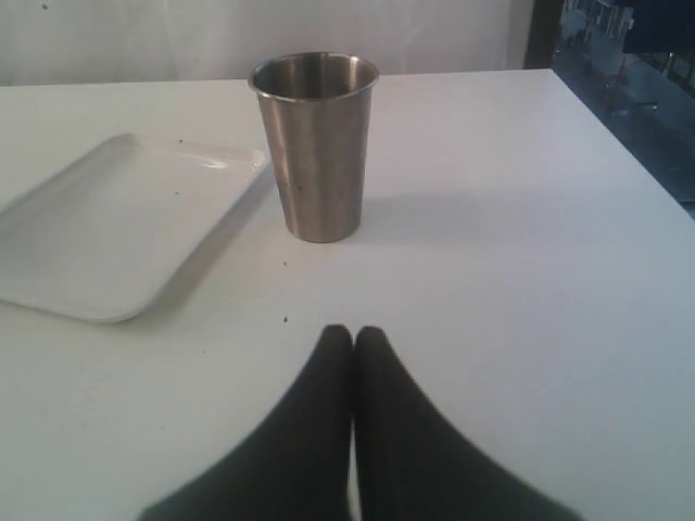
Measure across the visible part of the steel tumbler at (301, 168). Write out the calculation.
True span ≈ 13.6 cm
Endpoints: (293, 234), (316, 52)
Span in the image = √((316 − 293)² + (234 − 52)²) = 183 px
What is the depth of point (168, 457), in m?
0.271
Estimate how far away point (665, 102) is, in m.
2.313
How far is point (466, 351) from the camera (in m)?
0.323
